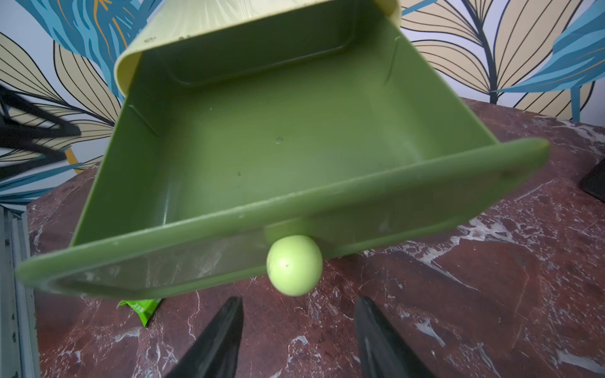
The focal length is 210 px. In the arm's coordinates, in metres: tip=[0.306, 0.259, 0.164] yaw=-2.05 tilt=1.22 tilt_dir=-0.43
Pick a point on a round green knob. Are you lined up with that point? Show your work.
Round green knob: at (303, 261)
Where the gripper would land, going straight down: (298, 307)
Offset right in the picture ~ 0.005 m
Offset up in the picture ~ 0.007 m
Picture right, in the arm's axes = (cos(yaw), sin(yaw)) = (cos(-2.05), sin(-2.05)) = (-0.461, -0.887)
Picture up, in the arm's axes = (-sin(yaw), cos(yaw)) = (0.887, -0.461)
Move = offset right * picture right + offset up * picture up = 0.005 * (-0.461, -0.887) + 0.007 * (0.887, -0.461) = (0.004, -0.008) m
Goal = tip + move = (0.306, 0.259) + (0.004, -0.008) = (0.310, 0.251) m
Distance to move = sqrt(0.004**2 + (-0.008)**2) = 0.009 m
Lined up (within 0.02 m)? 0.009 < 0.02, so yes
